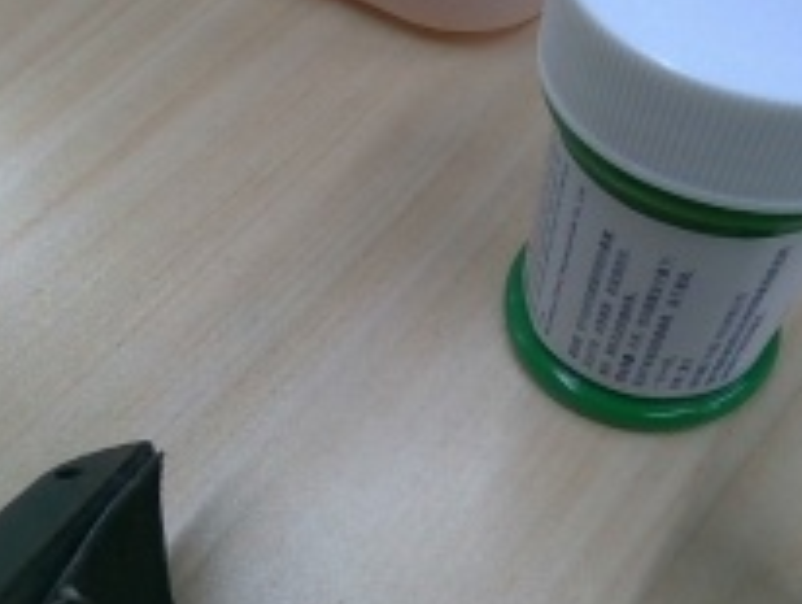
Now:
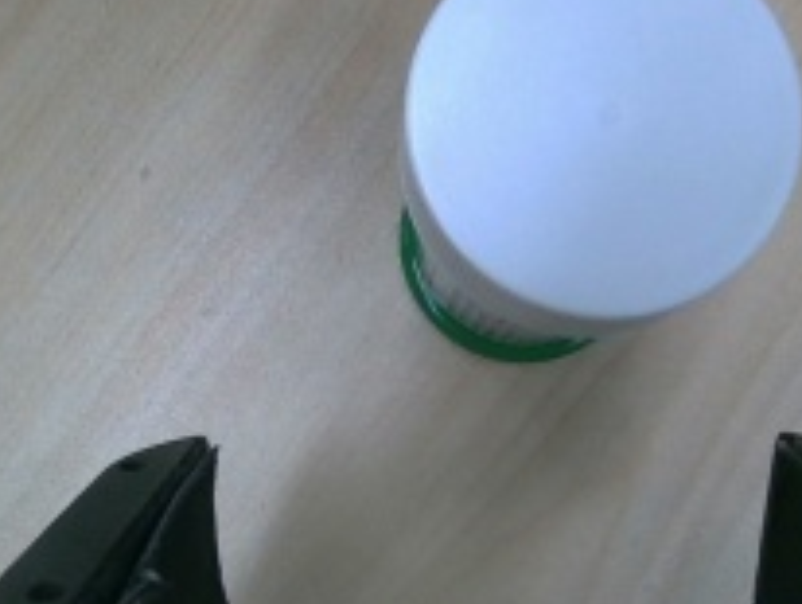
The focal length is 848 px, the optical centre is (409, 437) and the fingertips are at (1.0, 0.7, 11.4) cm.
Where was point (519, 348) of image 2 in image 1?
[663, 394]
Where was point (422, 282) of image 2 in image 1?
[538, 329]
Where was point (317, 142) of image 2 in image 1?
[411, 234]
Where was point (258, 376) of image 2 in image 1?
[342, 452]
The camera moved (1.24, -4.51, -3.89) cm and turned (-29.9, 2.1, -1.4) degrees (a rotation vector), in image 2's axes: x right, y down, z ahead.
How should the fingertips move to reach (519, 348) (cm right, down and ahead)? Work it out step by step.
Same point in image 1: (663, 394)
Lens distortion: small
Corrected for the turn = (663, 394) rotated by (29.9, -2.1, 1.4) degrees = (679, -98)
Disparity in y = -98 − 348 = -446 px
Pixels from centre = -98 − 437 = -535 px
Depth = (focal length × move down − pixels from centre × move ahead) / disparity = (848 × (-4.51) − (-535) × (-3.89)) / (-446) = (-3824.48 − 2081.15) / (-446) = -5905.63 / (-446) = 13.2 cm
Right of the camera = (x − centre x) × depth / focal length = (519 − 409) × 13.2 / 848 = 1.7 cm
Down from the camera = (y − centre y) × depth / focal length = (348 − 437) × 13.2 / 848 = -1.4 cm
Offset = (right, down, depth) − fingertips = (1.7, -1.4, 13.2) − (1.0, 0.7, 11.4) = (0.7, -2.1, 1.8) cm
Between the fingers? no
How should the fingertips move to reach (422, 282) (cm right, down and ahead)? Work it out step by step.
Same point in image 1: (538, 329)
Lens distortion: small
Corrected for the turn = (538, 329) rotated by (29.9, -2.1, 1.4) degrees = (542, -199)
Disparity in y = -199 − 282 = -481 px
Pixels from centre = -199 − 437 = -636 px
Depth = (focal length × move down − pixels from centre × move ahead) / disparity = (848 × (-4.51) − (-636) × (-3.89)) / (-481) = (-3824.48 − 2474.04) / (-481) = -6298.52 / (-481) = 13.1 cm
Right of the camera = (x − centre x) × depth / focal length = (422 − 409) × 13.1 / 848 = 0.2 cm
Down from the camera = (y − centre y) × depth / focal length = (282 − 437) × 13.1 / 848 = -2.4 cm
Offset = (right, down, depth) − fingertips = (0.2, -2.4, 13.1) − (1.0, 0.7, 11.4) = (-0.8, -3.1, 1.7) cm
Between the fingers? no
